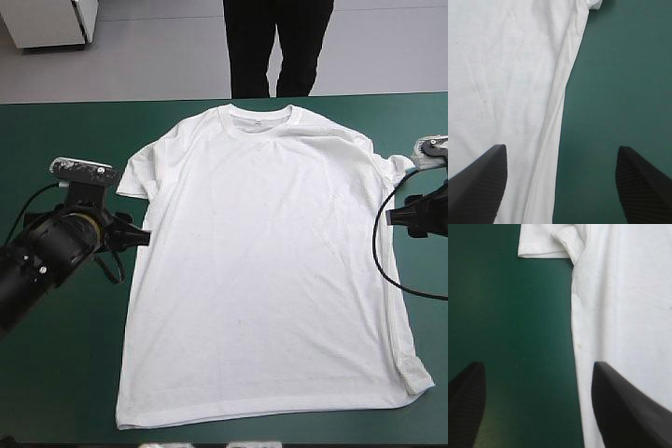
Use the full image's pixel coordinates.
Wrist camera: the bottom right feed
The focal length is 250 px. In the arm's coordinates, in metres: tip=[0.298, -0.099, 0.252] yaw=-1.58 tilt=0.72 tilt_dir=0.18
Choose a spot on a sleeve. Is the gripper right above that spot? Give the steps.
Sleeve: pixel (545, 234)
Where the gripper would land: (566, 391)
Gap right in the image ≈ -0.016 m
Gap up in the image ≈ 0.210 m
Image right, in the arm's axes = (cos(yaw), sin(yaw)) = (cos(-1.58), sin(-1.58)) = (-0.009, -1.000)
Image up, in the arm's axes = (-sin(yaw), cos(yaw)) = (1.000, -0.009)
Move = gap right * image right + gap up * image up = -0.016 * (-0.009, -1.000) + 0.210 * (1.000, -0.009) = (0.210, 0.014) m
New position = tip + move = (0.298, -0.099) + (0.210, 0.014) = (0.508, -0.085) m
Distance to move = sqrt(0.210^2 + 0.014^2) = 0.210 m
Lined up (within 0.02 m)? 0.210 >= 0.02, so no
